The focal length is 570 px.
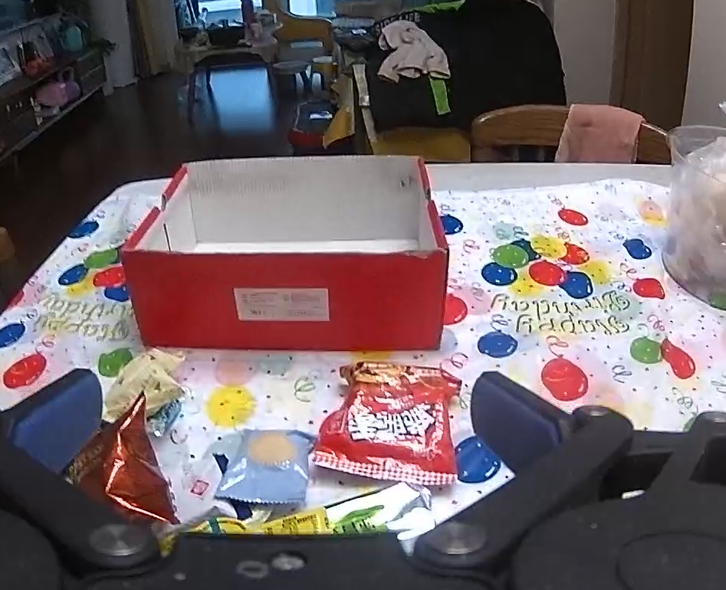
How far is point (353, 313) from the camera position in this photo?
0.492 metres

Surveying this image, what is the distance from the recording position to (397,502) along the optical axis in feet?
1.187

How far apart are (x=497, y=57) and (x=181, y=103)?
2.623m

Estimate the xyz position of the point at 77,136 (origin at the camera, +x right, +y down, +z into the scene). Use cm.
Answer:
(-186.6, -102.9, 332.9)

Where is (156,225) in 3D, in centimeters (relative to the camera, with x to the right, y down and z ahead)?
(-20.2, -6.7, 53.5)

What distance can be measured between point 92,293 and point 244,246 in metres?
0.192

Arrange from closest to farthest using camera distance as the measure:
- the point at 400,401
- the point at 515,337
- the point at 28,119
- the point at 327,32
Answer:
the point at 400,401 < the point at 515,337 < the point at 28,119 < the point at 327,32

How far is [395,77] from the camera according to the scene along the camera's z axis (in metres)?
2.049

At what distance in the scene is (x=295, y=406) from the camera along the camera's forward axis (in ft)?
1.521

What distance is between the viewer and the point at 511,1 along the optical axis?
6.546ft

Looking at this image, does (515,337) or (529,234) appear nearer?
(515,337)

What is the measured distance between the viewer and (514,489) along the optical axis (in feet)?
0.239

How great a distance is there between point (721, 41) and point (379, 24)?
5.016ft

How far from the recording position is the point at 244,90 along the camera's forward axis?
4018 millimetres

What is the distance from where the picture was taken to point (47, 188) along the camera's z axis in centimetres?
265.2

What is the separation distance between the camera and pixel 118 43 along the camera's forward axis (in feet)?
13.831

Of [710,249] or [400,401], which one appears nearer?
[400,401]

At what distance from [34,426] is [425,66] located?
2147mm

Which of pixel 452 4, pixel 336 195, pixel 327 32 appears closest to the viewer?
pixel 336 195

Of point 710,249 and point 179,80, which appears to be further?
point 179,80

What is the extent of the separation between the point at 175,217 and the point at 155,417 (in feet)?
0.836

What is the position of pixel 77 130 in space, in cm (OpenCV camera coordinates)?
(-194.4, -111.2, 345.0)

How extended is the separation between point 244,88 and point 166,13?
1284mm
